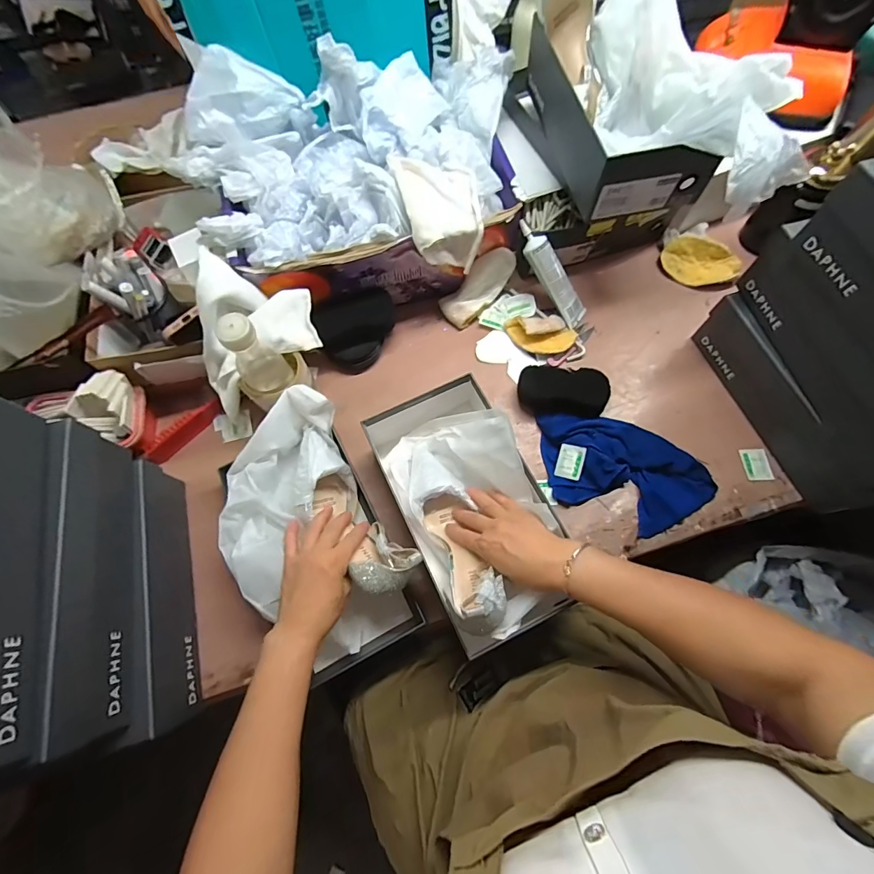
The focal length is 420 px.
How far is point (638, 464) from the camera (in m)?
0.550
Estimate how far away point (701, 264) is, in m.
0.661
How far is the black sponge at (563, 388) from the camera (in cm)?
61.4
